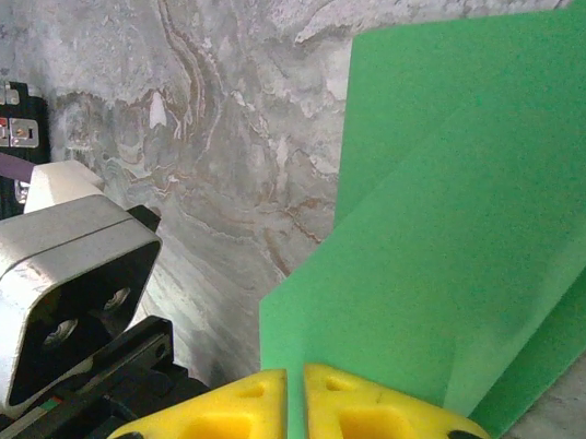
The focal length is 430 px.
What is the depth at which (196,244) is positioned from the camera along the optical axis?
0.19 m

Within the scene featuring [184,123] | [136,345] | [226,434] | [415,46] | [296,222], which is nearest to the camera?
[226,434]

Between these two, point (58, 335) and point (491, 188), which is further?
point (58, 335)

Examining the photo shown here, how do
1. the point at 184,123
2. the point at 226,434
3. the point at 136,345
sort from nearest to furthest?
the point at 226,434
the point at 136,345
the point at 184,123

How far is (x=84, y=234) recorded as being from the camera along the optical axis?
102 mm

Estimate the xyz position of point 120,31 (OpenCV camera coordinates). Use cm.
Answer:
(-10.0, -11.0, 24.8)

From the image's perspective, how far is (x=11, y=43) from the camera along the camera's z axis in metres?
0.63

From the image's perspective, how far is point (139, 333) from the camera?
0.551 ft

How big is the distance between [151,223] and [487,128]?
99 millimetres

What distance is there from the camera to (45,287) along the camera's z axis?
0.09m

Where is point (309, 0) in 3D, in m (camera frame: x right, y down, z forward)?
(0.005, -0.062, 0.121)

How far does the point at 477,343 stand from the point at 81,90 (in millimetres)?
341

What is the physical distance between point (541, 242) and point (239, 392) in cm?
5.8

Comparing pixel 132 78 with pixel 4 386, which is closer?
pixel 4 386

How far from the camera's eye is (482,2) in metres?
0.08

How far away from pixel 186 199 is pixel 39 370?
0.331 feet

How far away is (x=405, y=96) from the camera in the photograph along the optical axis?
3.75 inches

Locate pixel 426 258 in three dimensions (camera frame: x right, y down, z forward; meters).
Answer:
(0.024, 0.007, 0.077)

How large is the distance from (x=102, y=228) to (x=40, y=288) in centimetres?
2.5

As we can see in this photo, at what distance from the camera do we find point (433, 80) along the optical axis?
0.09 meters

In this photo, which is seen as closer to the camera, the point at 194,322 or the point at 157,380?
the point at 157,380

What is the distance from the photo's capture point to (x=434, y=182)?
7.9 cm

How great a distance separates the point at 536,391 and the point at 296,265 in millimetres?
73
